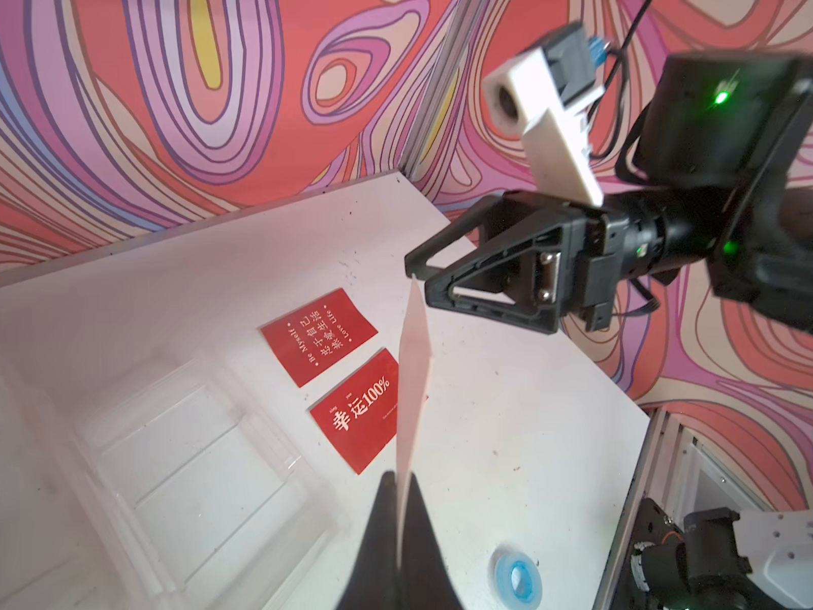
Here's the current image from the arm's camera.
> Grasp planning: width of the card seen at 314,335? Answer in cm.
9.4 centimeters
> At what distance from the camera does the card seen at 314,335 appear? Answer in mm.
491 millimeters
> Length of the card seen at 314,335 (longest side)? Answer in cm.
13.9 centimeters
